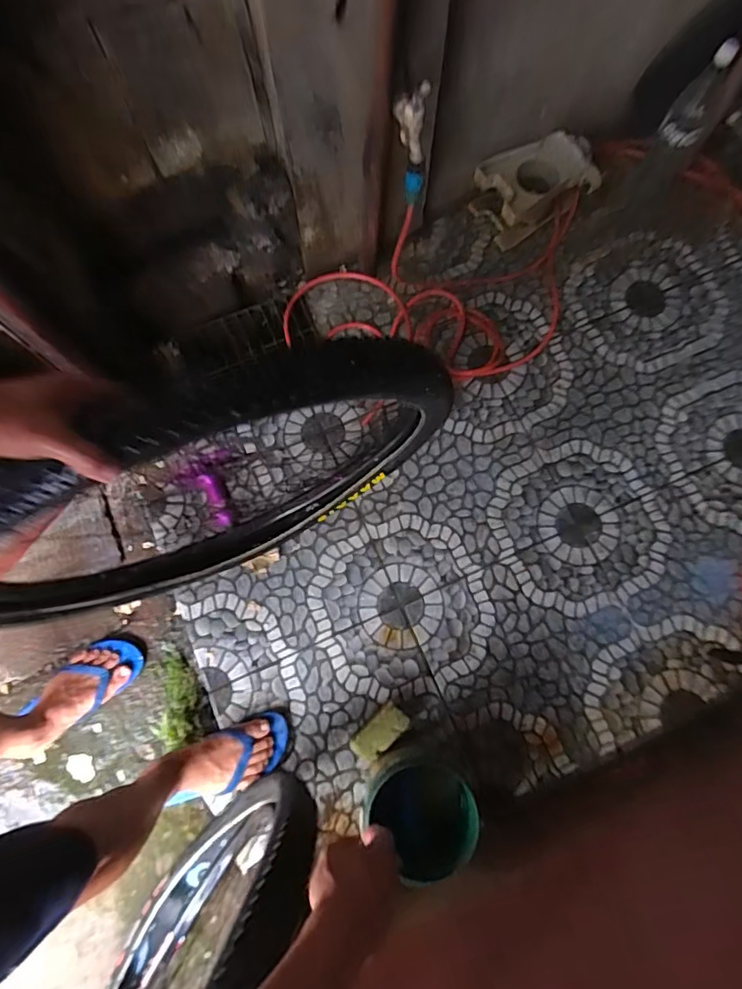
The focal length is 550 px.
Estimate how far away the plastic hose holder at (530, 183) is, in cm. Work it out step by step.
Edge pixels: (491, 218), (601, 173)
Actual size ≈ 27.6 cm
Apparent size = √((601 − 491)² + (218 − 173)²) = 119 px
Depth = focal length × actual size / apparent size = 550 × 27.6 / 119 = 127.6 cm
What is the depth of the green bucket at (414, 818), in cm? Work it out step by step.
Edge pixels: (418, 751), (418, 886)
Actual size ≈ 21.9 cm
Apparent size = 886 − 751 = 135 px
Depth = focal length × actual size / apparent size = 550 × 21.9 / 135 = 89.2 cm
